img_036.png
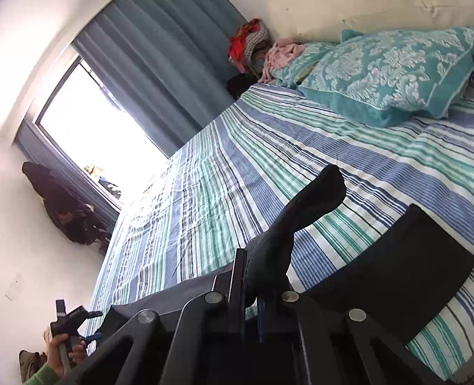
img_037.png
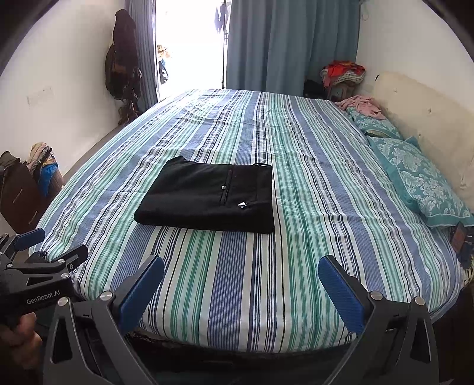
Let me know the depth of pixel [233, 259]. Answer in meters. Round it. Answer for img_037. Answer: Around 0.3 metres
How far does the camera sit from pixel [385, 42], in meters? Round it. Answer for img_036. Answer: Around 0.4 metres
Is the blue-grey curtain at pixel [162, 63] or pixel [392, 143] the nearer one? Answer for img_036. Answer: Pixel [392, 143]
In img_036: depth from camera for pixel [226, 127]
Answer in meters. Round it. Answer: Around 1.3 metres
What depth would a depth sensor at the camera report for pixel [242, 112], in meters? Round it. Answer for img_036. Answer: Around 1.3 metres
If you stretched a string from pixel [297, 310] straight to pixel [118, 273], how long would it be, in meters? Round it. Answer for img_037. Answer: Around 0.3 metres
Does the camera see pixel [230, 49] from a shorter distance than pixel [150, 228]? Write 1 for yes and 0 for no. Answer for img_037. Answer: 0
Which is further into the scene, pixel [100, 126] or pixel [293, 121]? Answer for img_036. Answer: Pixel [100, 126]
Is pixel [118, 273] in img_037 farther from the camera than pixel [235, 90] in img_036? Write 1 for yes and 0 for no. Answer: 0
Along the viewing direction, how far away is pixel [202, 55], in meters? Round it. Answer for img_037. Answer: Around 2.3 metres
